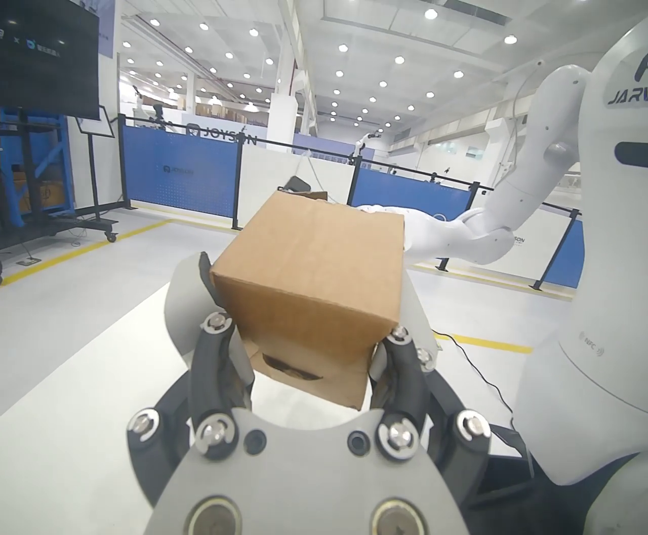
By how much does the camera's distance to point column 310, row 315 exceed its distance to point column 203, row 412 (inches)?
1.2 in
Range to the carton at column 313, row 257 (inches)?
4.0 in
Tell me how far it is between the carton at column 313, row 257 and point column 85, row 52. Give it in inches.
113.8 in
How far is point column 402, row 141 located from point column 410, row 463 (inches)?
294.6 in
checking depth order, point column 85, row 52 or point column 402, row 141 nearer the camera?
point column 85, row 52
Please tell me the depth of point column 224, row 65 as seen from the camera. Give it in inches.
192.2 in
